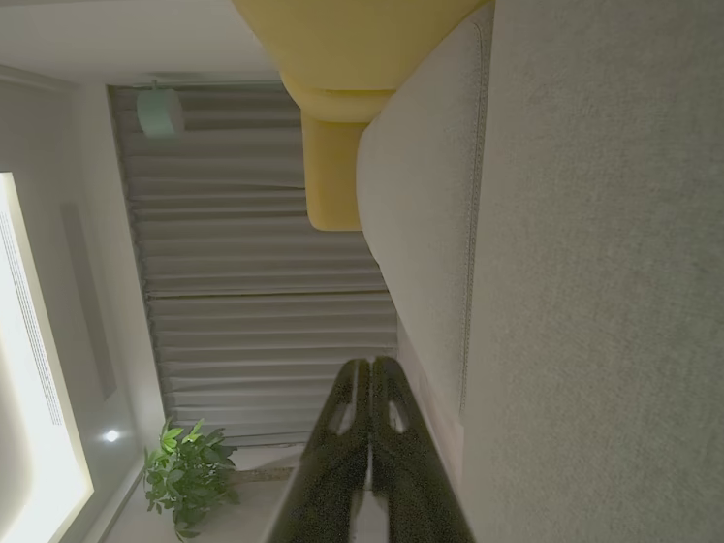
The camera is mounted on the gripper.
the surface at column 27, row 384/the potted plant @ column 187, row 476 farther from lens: the potted plant @ column 187, row 476
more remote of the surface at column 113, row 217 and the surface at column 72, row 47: the surface at column 113, row 217
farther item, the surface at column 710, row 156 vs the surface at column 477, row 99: the surface at column 477, row 99
